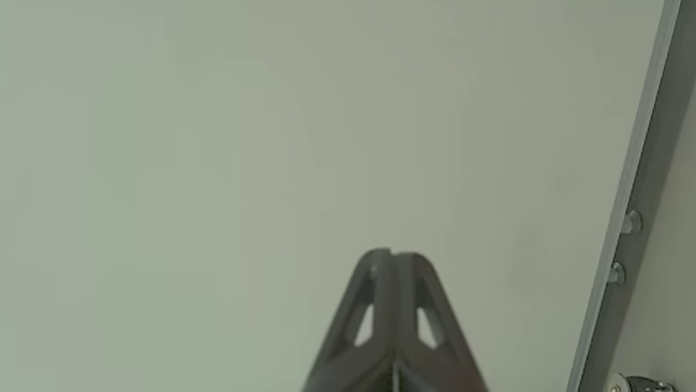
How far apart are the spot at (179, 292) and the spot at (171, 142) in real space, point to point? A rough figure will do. 0.21 metres
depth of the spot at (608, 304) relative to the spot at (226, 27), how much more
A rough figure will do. 0.31 metres
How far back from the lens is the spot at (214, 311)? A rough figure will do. 0.82 metres
